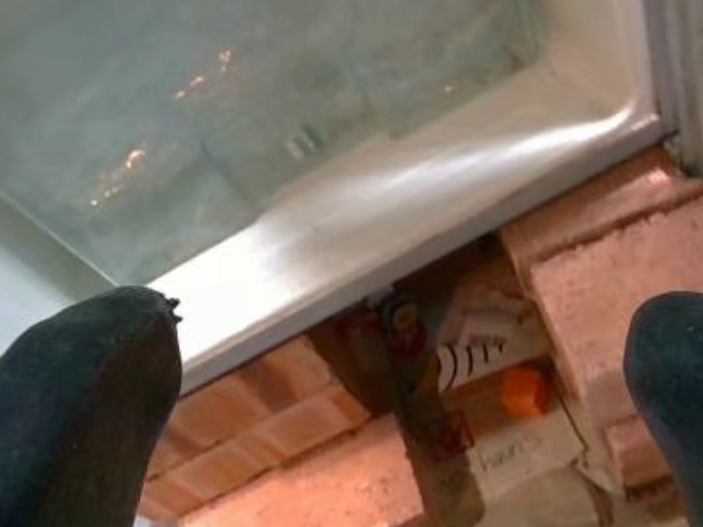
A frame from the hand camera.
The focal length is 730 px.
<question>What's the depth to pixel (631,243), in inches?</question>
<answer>approx. 17.0 in</answer>
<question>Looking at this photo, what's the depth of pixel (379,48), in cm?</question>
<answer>approx. 46.1 cm</answer>
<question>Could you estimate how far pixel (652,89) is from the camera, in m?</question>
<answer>approx. 0.402 m</answer>
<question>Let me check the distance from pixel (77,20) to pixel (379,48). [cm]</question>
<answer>approx. 17.7 cm</answer>
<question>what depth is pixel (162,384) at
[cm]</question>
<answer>approx. 9.5 cm</answer>
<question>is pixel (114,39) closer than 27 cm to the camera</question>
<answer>nope</answer>
